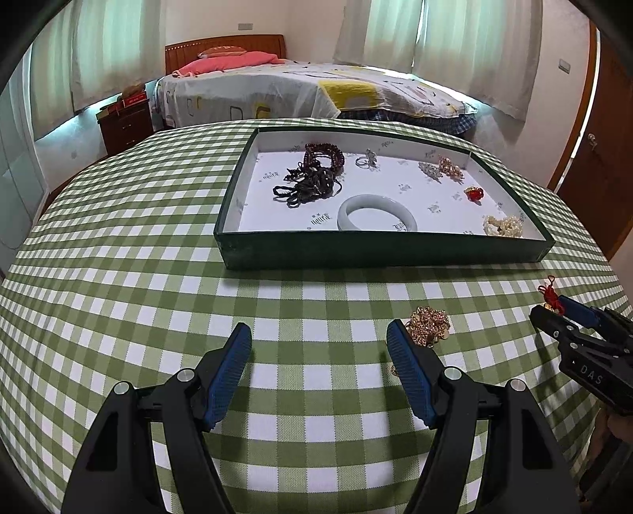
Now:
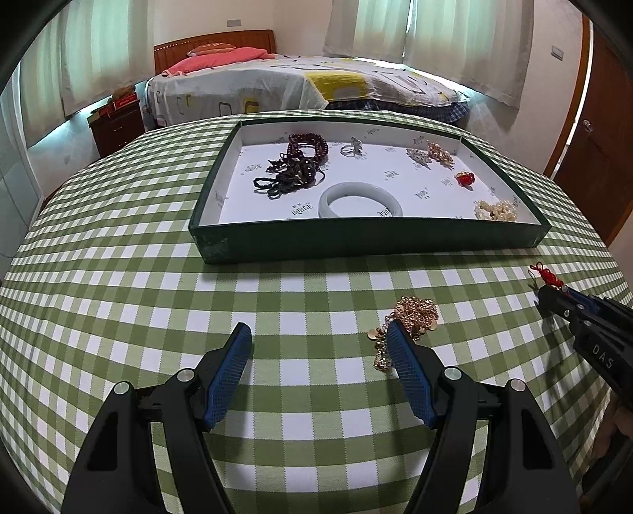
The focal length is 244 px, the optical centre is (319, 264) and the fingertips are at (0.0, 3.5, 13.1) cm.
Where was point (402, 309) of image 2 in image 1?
[417, 319]
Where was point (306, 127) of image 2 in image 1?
[322, 137]
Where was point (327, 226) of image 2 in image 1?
[348, 238]
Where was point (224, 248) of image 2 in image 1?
[248, 255]
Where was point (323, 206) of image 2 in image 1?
[343, 217]
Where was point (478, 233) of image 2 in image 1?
[486, 248]
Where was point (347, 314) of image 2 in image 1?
[366, 322]
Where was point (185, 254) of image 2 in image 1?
[205, 258]
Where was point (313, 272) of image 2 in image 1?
[334, 281]
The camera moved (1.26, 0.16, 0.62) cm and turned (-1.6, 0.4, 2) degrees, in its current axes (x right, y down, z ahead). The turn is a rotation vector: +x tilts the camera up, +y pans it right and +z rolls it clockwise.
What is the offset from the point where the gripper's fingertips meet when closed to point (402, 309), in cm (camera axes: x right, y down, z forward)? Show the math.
Match in image 1: (417, 319)
Lens distortion: too large to triangulate
Depth by eye ≈ 13.5 cm
Right of the camera ≈ 4.8 cm
Down from the camera ≈ 2.6 cm
Offset = (right, down, depth) - fingertips = (4.8, 2.6, 13.5) - (0.0, 3.5, 13.1) = (4.8, -0.9, 0.4) cm
Between the fingers? maybe
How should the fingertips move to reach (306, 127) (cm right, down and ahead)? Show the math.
Match in image 1: (322, 137)
Lens distortion: too large to triangulate
Depth by eye ≈ 27.3 cm
Right of the camera ≈ -1.8 cm
Down from the camera ≈ -17.4 cm
Offset = (right, down, depth) - fingertips = (-1.8, -17.4, 27.3) - (0.0, 3.5, 13.1) = (-1.8, -20.9, 14.2) cm
Between the fingers? no
